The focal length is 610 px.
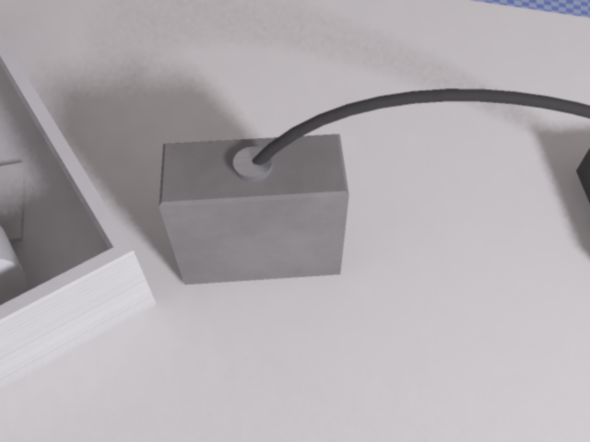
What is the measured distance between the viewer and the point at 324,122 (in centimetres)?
35.8

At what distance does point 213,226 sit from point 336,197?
0.267ft

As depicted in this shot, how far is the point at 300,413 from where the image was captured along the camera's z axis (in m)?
0.403

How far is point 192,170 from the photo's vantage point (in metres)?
0.386

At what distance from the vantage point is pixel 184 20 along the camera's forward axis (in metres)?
0.630

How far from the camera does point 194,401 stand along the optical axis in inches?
16.08

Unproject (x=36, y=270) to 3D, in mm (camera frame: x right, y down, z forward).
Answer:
(-194, 37, 462)

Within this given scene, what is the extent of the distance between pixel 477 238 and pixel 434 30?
250 mm

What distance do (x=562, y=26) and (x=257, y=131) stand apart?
0.337 meters

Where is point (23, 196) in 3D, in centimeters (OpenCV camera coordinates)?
(-21.9, -2.0, 49.8)

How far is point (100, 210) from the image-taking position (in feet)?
1.327

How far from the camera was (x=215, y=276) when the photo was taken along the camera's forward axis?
448mm

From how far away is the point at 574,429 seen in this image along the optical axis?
0.396 meters

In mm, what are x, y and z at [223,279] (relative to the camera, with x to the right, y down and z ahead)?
(-53, 43, 453)

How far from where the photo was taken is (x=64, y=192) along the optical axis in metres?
0.503
